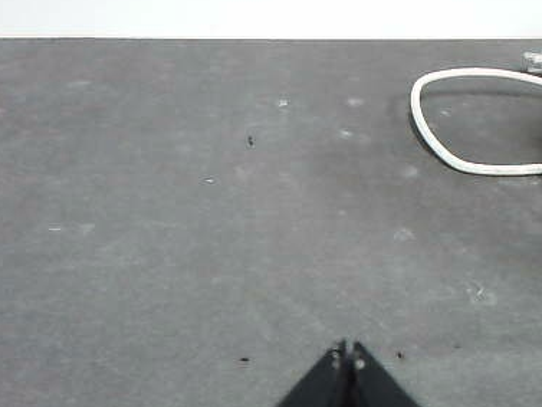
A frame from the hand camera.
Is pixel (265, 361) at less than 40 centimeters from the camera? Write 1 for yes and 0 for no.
1
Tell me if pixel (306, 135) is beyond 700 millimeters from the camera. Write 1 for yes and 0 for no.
0
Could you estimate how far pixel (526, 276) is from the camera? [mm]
357 millimeters
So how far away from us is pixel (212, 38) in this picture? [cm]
77.5 centimeters
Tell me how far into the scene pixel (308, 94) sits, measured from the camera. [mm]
615 millimeters
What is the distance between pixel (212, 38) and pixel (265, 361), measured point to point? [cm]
54.2 centimeters
